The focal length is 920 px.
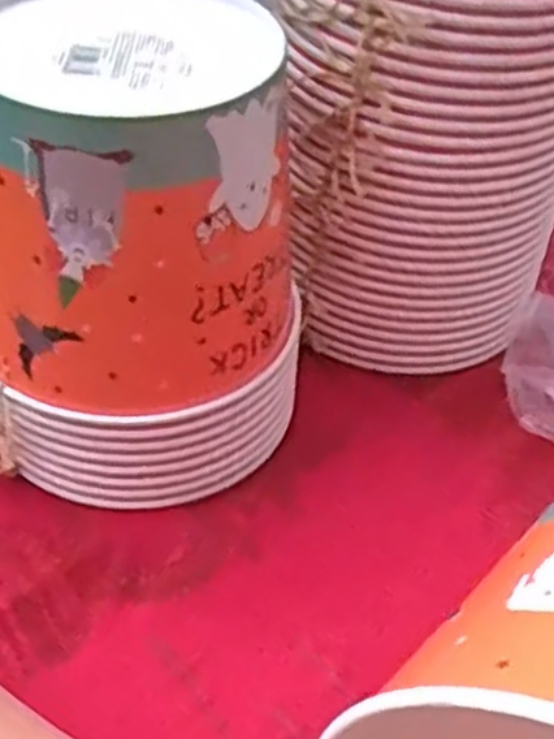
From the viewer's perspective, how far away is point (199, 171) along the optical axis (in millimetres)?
346

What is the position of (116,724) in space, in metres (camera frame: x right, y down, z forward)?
(-0.064, 0.140, 0.353)

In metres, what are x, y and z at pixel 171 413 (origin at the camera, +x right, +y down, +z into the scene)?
(-0.047, 0.019, 0.405)

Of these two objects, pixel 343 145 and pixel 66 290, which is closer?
pixel 66 290

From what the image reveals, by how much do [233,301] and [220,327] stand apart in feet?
0.04

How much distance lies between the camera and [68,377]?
39.2 cm

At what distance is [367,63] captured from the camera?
41.5 centimetres

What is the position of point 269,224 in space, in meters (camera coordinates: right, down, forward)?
(-0.003, -0.060, 0.392)

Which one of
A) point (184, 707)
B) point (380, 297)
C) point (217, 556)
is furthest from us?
point (380, 297)

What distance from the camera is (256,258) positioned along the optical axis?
15.41 inches

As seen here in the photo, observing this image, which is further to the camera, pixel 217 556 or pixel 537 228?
pixel 537 228

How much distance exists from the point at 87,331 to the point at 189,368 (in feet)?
0.15

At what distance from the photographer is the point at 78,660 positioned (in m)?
0.37

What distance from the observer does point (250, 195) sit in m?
0.37

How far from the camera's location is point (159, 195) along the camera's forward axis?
34.3cm

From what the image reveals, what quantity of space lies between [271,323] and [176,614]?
0.14 meters

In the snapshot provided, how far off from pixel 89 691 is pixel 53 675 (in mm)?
16

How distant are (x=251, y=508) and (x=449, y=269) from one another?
172mm

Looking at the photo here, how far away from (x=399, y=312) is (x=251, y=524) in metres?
0.15

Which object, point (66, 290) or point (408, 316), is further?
point (408, 316)

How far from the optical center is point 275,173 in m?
0.38

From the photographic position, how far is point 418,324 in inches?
20.29

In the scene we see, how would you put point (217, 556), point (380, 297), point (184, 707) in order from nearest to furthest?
1. point (184, 707)
2. point (217, 556)
3. point (380, 297)
